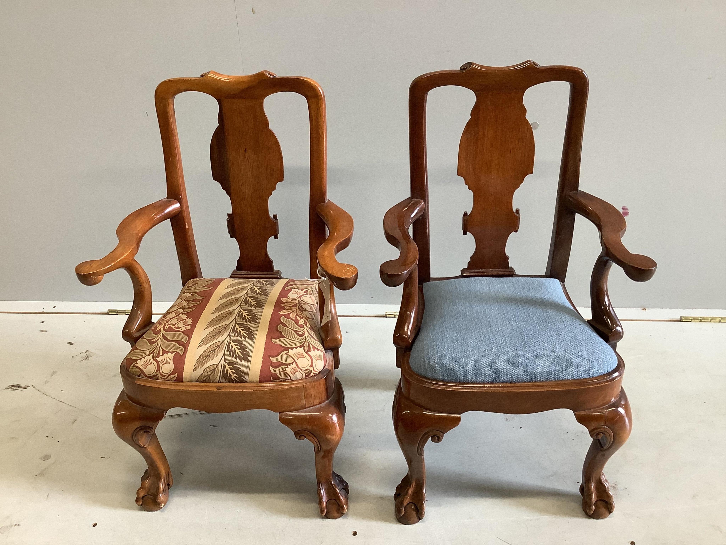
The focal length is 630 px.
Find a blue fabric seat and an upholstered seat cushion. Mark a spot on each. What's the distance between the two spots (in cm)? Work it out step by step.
Blue fabric seat: pixel (505, 333), depth ~ 79.0 cm
Upholstered seat cushion: pixel (234, 333), depth ~ 81.2 cm
Offset in the image plane ~ 34.3 cm
Depth offset = 81.2 - 79.0 = 2.2 cm
Straight-line distance = sqrt(offset in the image plane**2 + depth offset**2) = sqrt(34.3**2 + 2.2**2) = 34.4 cm
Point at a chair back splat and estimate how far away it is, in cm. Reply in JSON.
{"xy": [498, 160], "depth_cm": 92.2}
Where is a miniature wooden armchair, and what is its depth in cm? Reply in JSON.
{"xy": [500, 304], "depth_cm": 84.8}
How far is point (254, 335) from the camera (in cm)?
81.1
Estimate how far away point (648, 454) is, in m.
0.959
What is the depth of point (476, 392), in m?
0.759
